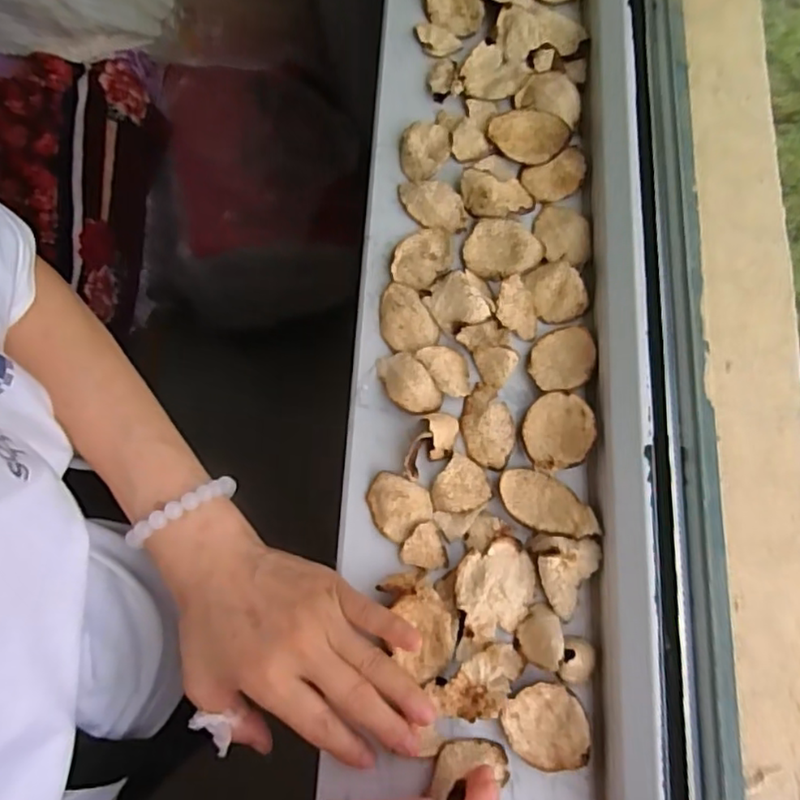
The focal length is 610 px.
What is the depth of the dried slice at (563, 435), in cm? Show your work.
Edge pixels: (557, 391), (557, 470)
Actual size ≈ 4.9 cm
Apparent size = 470 − 391 = 79 px
Depth = focal length × actual size / apparent size = 610 × 4.9 / 79 = 37.8 cm
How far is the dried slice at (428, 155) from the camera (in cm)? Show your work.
Edge pixels: (423, 121), (423, 181)
Actual size ≈ 4.3 cm
Apparent size = 181 − 121 = 60 px
Depth = focal length × actual size / apparent size = 610 × 4.3 / 60 = 43.7 cm
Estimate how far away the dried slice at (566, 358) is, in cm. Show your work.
Edge pixels: (528, 358), (596, 358)
Actual size ≈ 4.4 cm
Apparent size = 596 − 528 = 68 px
Depth = focal length × actual size / apparent size = 610 × 4.4 / 68 = 39.5 cm
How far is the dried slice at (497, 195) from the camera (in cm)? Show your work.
Edge pixels: (459, 187), (534, 206)
Actual size ≈ 5.3 cm
Apparent size = √((534 − 459)² + (206 − 187)²) = 77 px
Depth = focal length × actual size / apparent size = 610 × 5.3 / 77 = 42.0 cm
